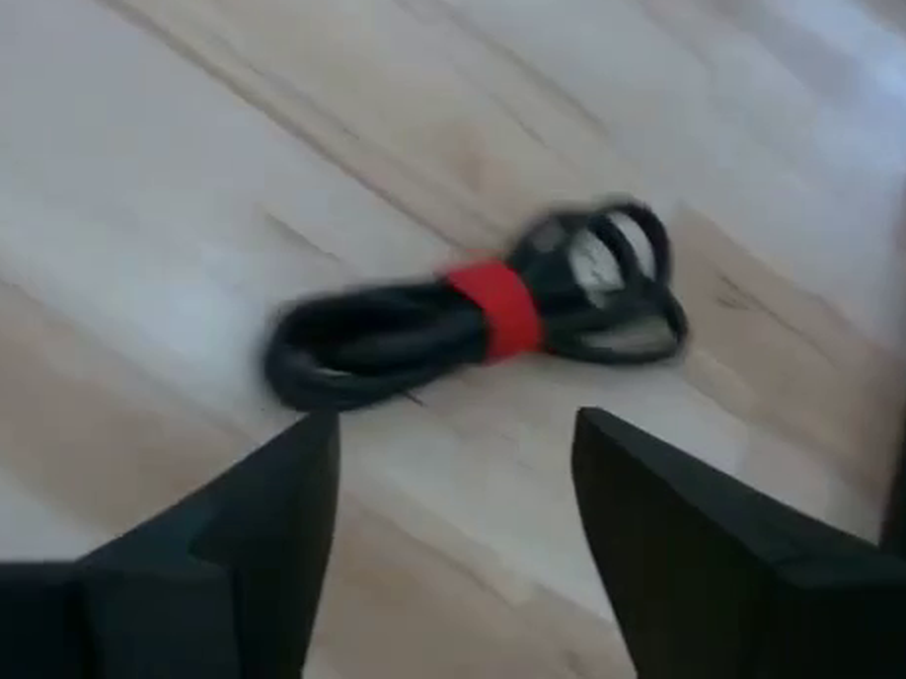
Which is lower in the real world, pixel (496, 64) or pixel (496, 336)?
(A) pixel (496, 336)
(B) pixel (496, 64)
(B) pixel (496, 64)
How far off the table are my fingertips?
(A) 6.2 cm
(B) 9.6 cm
(A) 6.2 cm
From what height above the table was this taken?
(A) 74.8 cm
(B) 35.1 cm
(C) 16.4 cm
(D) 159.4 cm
(C) 16.4 cm
